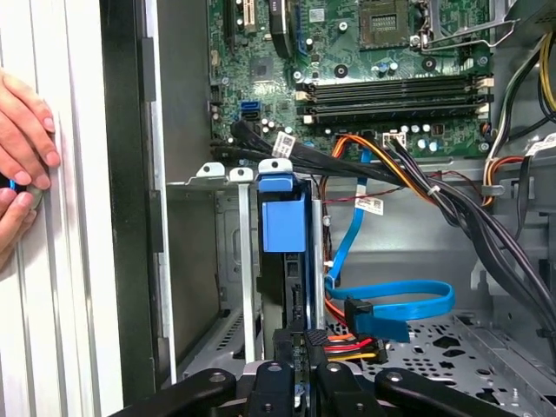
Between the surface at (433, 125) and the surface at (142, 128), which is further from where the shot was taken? the surface at (433, 125)
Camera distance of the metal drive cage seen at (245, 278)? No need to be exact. 18 cm
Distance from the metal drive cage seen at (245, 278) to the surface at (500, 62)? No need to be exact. 29 cm
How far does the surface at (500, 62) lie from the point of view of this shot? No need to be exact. 30 cm
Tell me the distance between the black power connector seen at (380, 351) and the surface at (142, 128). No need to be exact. 17 cm
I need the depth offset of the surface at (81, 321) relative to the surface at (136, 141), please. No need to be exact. 20 cm
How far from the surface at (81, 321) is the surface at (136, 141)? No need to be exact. 29 cm
